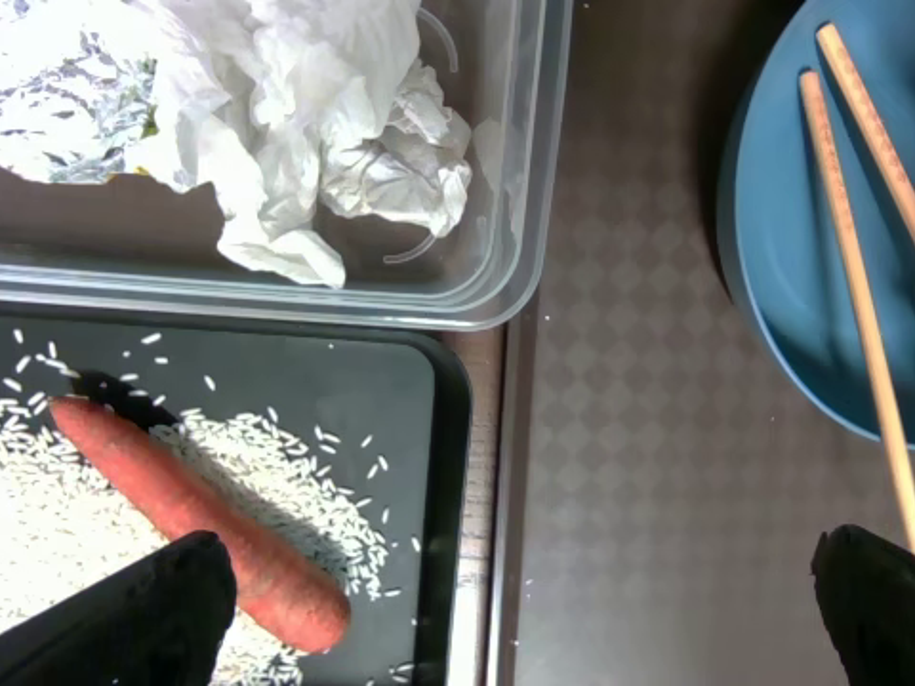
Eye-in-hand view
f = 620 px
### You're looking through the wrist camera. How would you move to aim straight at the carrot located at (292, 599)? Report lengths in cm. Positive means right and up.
(-8.2, -11.1)

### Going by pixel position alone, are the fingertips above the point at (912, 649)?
yes

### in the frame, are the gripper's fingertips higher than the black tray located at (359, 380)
no

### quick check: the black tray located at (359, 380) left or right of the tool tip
left

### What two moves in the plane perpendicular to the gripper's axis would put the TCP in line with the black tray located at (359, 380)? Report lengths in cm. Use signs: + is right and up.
(-6.3, -5.0)

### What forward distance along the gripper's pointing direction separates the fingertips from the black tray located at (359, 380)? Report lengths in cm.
14.5

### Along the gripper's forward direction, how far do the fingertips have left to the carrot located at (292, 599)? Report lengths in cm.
9.0

